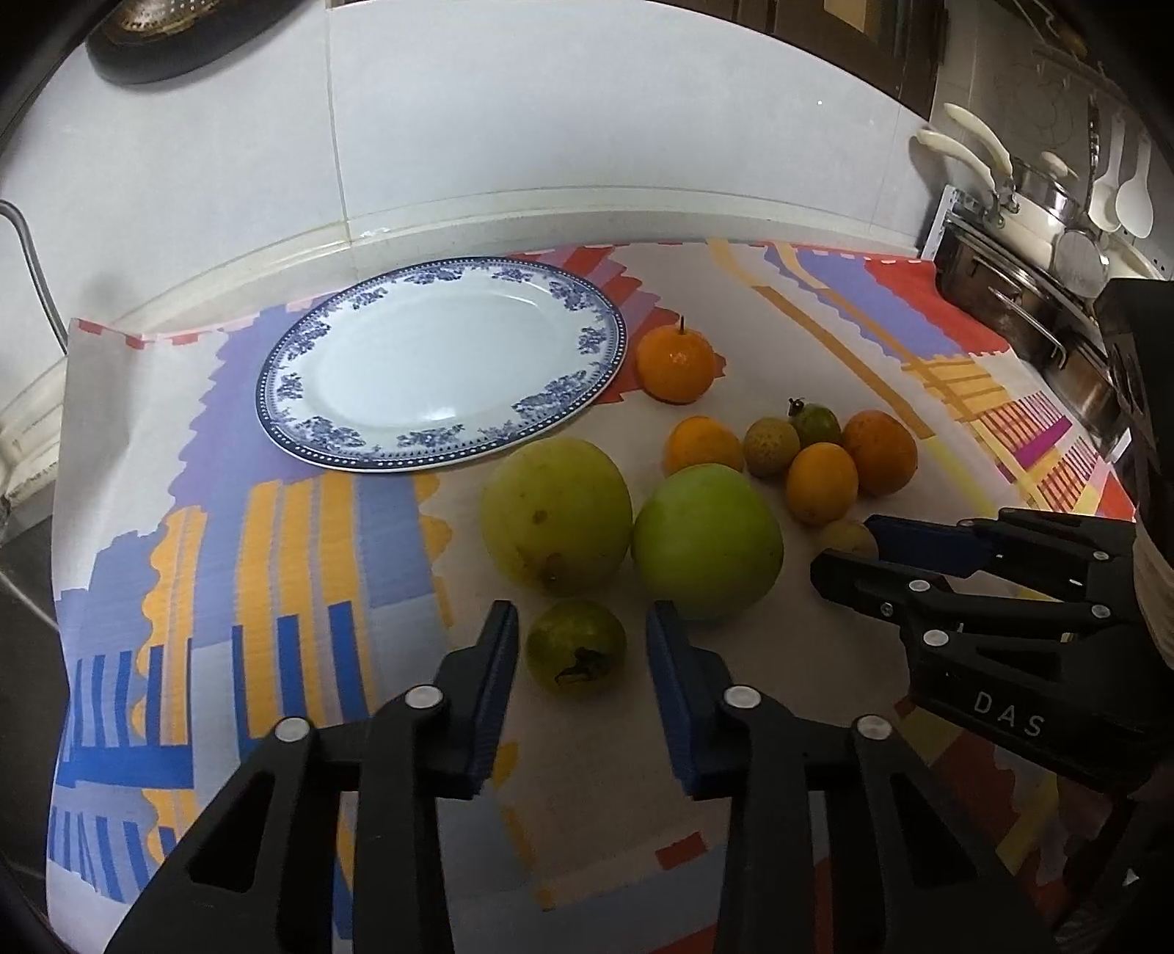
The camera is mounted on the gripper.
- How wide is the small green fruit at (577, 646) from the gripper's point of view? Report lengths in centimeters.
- 2.9 cm
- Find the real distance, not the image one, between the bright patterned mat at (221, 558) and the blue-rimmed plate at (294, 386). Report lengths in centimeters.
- 10.8 cm
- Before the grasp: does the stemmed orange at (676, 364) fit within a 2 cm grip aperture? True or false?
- False
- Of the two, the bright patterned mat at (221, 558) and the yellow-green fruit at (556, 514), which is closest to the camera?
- The yellow-green fruit
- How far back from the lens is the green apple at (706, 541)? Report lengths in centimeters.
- 12.0 cm
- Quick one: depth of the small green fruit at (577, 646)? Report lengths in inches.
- 4.6 in
